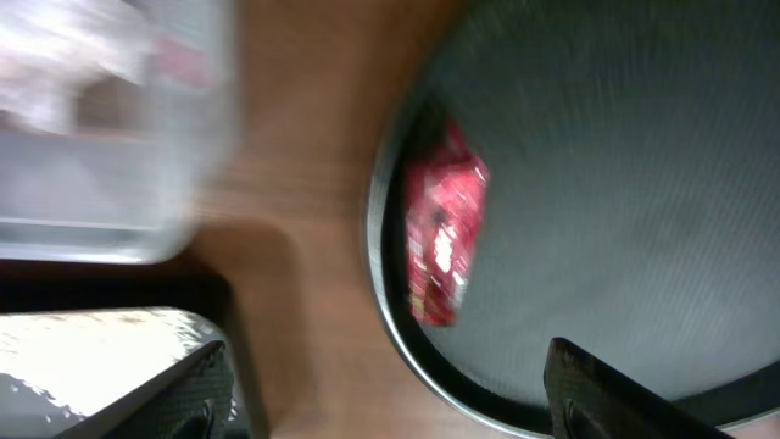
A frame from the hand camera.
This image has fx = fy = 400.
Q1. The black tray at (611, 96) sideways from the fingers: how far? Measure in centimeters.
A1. right 11.2cm

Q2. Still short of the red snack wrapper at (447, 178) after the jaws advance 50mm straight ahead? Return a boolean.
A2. true

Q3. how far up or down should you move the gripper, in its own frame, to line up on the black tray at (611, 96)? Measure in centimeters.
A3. up 4.1cm

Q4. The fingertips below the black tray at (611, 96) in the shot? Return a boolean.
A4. true

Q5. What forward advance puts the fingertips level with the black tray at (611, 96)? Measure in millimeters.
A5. 135mm

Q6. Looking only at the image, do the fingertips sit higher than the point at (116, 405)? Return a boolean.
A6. true

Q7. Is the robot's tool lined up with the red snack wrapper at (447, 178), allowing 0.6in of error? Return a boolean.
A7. false

